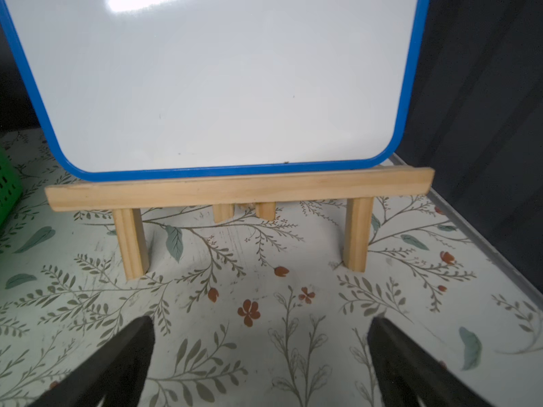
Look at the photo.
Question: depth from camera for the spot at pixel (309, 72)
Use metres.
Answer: 0.123

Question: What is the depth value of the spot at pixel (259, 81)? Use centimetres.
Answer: 12.4

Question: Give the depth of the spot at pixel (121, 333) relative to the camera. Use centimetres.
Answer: 8.0

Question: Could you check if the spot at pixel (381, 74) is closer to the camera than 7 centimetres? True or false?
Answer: False

